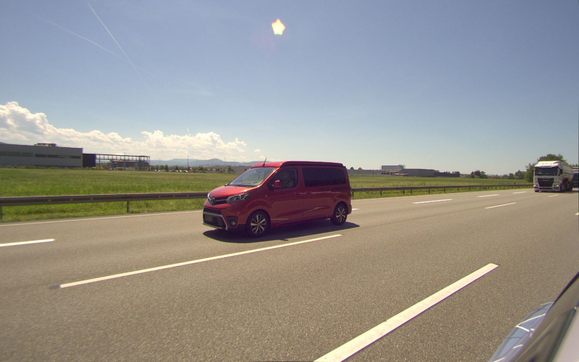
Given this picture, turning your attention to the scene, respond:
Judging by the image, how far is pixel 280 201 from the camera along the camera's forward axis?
7970 mm

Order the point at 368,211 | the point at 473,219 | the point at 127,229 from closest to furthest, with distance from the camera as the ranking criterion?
the point at 127,229 → the point at 473,219 → the point at 368,211

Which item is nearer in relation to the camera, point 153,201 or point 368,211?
point 368,211

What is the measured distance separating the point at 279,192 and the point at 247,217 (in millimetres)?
1062

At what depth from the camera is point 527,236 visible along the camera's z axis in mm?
7578

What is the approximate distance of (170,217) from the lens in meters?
11.0

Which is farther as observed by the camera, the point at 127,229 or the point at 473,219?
the point at 473,219

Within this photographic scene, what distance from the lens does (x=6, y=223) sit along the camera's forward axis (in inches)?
378

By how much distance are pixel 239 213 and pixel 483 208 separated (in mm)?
12895

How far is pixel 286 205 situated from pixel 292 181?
654 millimetres

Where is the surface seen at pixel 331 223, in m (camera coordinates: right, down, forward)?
(1.48, 1.42, 9.60)

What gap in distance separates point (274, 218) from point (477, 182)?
4926 centimetres

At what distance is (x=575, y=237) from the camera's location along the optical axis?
7.55 m

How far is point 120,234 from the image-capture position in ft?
25.2

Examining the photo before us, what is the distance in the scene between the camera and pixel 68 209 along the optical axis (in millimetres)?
12953

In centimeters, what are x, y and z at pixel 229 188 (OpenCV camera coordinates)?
(-163, 31, 865)

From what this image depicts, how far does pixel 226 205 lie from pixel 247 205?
0.84 m

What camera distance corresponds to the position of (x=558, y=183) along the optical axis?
118ft

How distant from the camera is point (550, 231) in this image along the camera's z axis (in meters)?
8.37

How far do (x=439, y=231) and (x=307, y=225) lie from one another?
3.74 m

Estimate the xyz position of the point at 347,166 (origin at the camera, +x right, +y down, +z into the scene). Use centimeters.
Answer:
(209, -37, 1009)

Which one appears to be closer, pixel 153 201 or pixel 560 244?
pixel 560 244

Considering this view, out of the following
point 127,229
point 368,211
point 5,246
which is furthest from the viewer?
point 368,211
